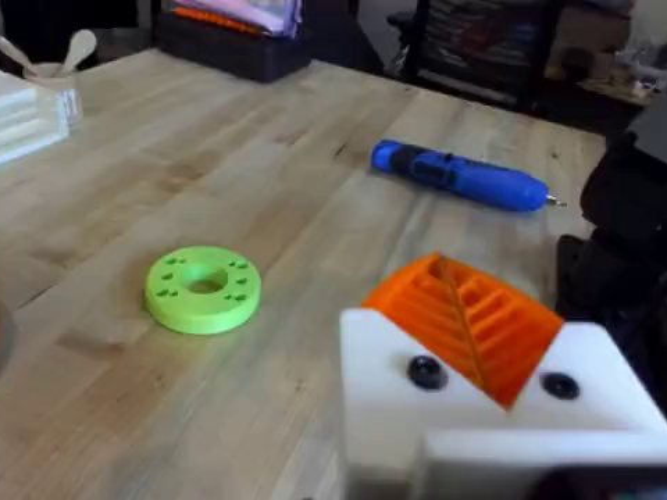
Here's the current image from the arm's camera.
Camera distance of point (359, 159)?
It's about 665 mm away.
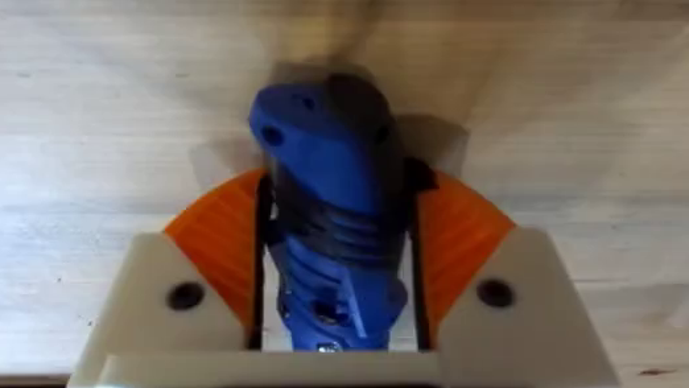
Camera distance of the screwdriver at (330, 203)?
It's about 174 mm away.
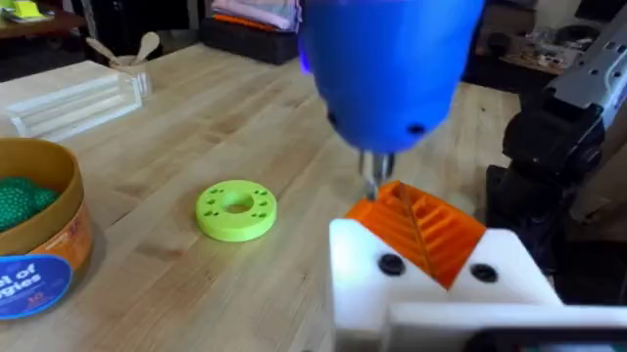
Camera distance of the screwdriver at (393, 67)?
It's about 83 mm away.
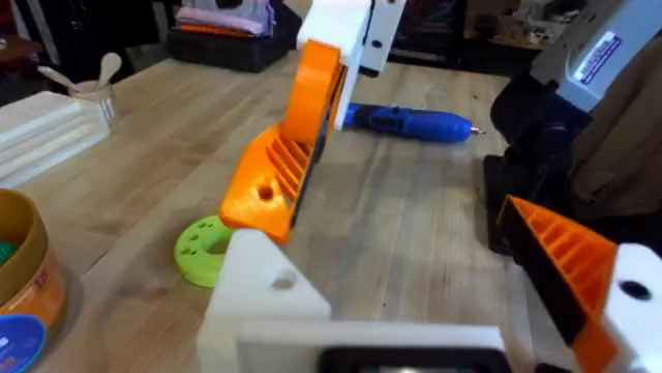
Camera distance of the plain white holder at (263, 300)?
It's about 101 mm away.
